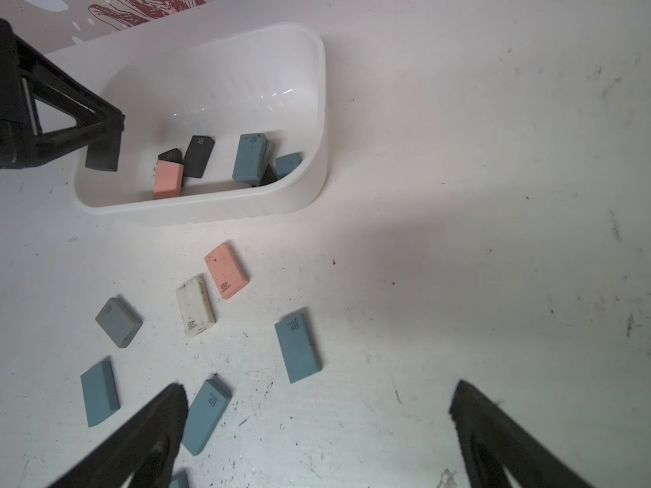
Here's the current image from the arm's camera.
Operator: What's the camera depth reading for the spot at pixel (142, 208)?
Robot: Around 8.6 in
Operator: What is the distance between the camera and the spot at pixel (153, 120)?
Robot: Around 12.7 in
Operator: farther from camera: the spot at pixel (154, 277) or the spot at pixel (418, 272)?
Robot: The spot at pixel (154, 277)
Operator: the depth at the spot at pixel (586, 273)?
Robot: Around 7.8 in
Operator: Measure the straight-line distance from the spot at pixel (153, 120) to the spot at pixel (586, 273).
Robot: Around 17.4 in
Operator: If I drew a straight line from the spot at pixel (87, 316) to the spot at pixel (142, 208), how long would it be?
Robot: Around 6.0 in
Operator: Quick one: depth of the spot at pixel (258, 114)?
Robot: Around 12.0 in
